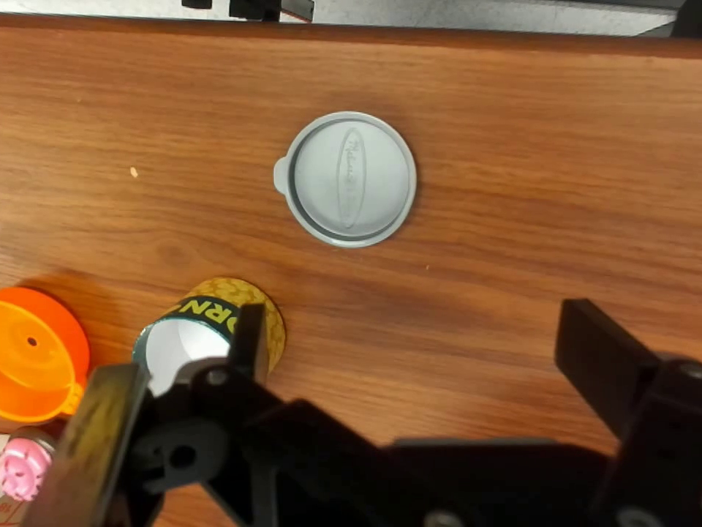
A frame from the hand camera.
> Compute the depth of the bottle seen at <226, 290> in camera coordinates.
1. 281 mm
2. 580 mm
1.
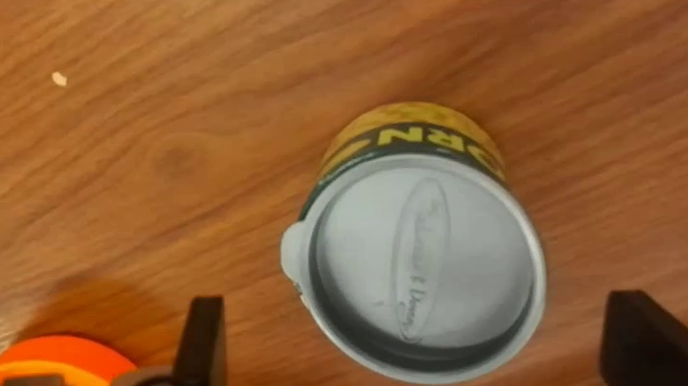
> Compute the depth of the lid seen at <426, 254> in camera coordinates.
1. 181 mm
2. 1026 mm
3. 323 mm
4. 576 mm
1.
